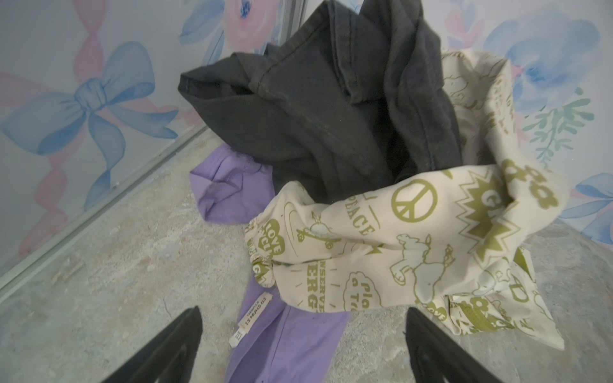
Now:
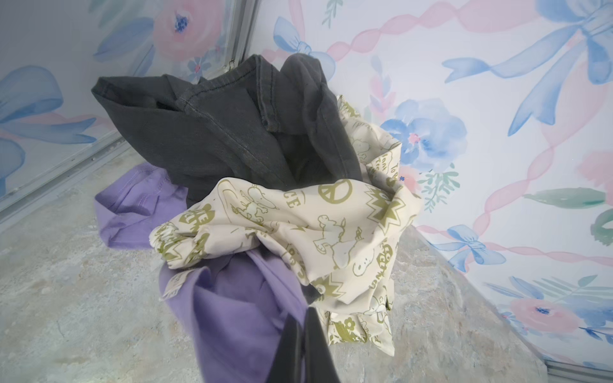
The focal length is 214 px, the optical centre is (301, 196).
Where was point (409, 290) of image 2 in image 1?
[544, 266]
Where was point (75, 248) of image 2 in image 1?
[173, 225]
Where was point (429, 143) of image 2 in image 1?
[538, 70]
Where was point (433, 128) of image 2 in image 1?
[543, 48]
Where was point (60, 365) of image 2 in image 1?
hidden
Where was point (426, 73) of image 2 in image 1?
out of view
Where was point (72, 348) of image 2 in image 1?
hidden
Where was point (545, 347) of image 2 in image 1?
out of view
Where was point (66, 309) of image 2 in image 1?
[170, 287]
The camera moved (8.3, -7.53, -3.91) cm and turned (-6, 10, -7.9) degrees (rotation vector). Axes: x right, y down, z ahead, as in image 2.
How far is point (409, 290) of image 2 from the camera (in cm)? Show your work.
In image 1: (544, 266)
Lens distortion: small
With the camera's turn undone = (544, 266) rotated by (6, -10, 7.9) degrees = (459, 258)
Parallax in x = 459 - 409 = 50 px
Pixels from centre = 459 - 301 = 158 px
Depth = (focal length · move right - pixels from centre · move ahead) / parallax = (214 · 8.3 - 158 · (-3.91)) / 50 = (1776.2 - (-617.78)) / 50 = 2393.98 / 50 = 47.9 cm
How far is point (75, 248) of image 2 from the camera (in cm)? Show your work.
In image 1: (173, 225)
Lens distortion: small
With the camera's turn undone = (173, 225) rotated by (6, -10, 7.9) degrees = (115, 182)
Parallax in y = 182 - 248 = -66 px
Pixels from centre = 182 - 196 = -14 px
Depth = (focal length · move down - pixels from centre · move ahead) / parallax = (214 · (-7.53) - (-14) · (-3.91)) / (-66) = (-1611.42 - 54.74) / (-66) = -1666.16 / (-66) = 25.2 cm
